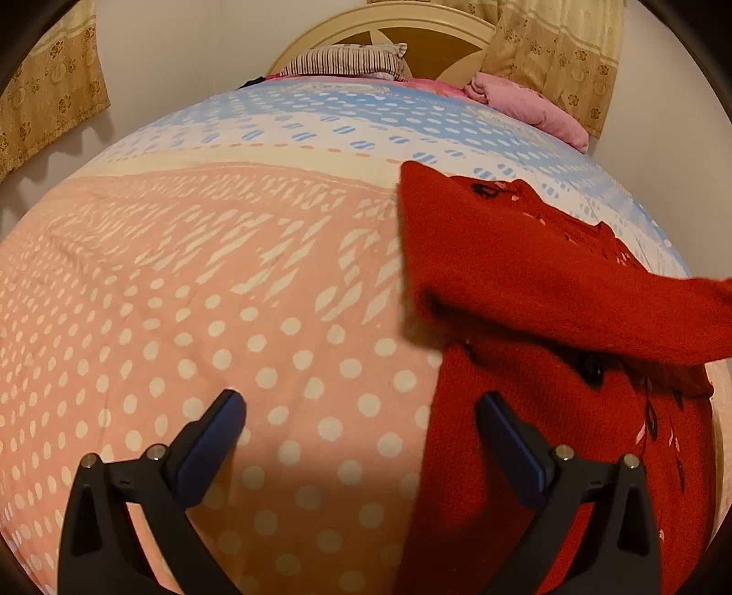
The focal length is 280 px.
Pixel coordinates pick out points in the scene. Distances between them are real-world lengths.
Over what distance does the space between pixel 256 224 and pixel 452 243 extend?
0.133 m

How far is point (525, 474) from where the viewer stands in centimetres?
6.2

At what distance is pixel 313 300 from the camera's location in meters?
0.144

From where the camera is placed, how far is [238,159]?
253 millimetres

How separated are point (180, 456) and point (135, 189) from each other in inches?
12.36

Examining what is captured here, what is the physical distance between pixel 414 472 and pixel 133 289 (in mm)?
186

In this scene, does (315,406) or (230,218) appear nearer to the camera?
(315,406)

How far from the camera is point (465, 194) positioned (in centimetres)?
18.8

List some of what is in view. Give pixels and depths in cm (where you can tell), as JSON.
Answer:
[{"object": "small red knit sweater", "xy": [540, 293], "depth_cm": 11.2}, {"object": "striped pillow", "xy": [348, 62]}]

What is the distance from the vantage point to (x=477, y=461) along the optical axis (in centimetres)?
8.8

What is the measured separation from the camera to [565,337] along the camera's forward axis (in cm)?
10.1

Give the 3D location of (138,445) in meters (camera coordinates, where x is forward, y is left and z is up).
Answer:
(0.077, 0.098, -0.063)

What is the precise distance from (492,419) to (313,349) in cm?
8.2

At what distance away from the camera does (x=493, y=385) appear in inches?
4.39

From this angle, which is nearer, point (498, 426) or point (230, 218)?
point (498, 426)

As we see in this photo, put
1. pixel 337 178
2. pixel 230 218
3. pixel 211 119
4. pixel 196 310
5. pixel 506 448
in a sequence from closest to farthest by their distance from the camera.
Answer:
pixel 506 448
pixel 196 310
pixel 230 218
pixel 337 178
pixel 211 119

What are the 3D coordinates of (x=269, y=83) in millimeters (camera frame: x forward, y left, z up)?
(813, 369, 852)

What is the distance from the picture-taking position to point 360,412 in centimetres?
10.5
